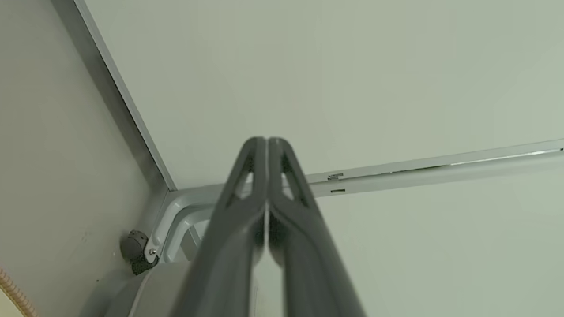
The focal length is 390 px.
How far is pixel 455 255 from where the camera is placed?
3.602 ft

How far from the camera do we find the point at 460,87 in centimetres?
78.0

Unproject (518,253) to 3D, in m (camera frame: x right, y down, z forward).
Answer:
(0.632, 0.252, 1.084)

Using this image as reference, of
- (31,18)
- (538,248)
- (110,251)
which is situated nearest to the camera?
(31,18)

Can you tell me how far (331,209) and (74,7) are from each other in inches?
29.97

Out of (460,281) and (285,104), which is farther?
(460,281)

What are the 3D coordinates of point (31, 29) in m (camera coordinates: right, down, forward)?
(-0.458, -0.237, 0.659)

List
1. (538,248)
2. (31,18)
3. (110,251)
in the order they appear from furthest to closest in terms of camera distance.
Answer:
1. (538,248)
2. (110,251)
3. (31,18)

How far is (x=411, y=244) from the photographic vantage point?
42.38 inches

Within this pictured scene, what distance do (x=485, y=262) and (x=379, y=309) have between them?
343 millimetres

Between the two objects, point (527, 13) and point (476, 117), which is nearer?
point (527, 13)

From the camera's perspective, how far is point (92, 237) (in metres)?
0.769

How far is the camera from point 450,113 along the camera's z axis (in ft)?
2.685

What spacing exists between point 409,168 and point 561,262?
0.554m

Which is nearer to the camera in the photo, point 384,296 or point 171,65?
point 171,65

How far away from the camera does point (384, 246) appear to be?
1080 mm

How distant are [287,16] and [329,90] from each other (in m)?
0.176

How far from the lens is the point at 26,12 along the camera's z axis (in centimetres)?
64.8

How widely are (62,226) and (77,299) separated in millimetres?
138

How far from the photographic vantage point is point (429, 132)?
2.790ft

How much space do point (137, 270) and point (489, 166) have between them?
0.832 meters

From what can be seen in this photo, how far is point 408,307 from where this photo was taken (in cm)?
124.6

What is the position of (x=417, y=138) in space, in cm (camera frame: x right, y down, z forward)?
(29.5, -4.6, 85.9)
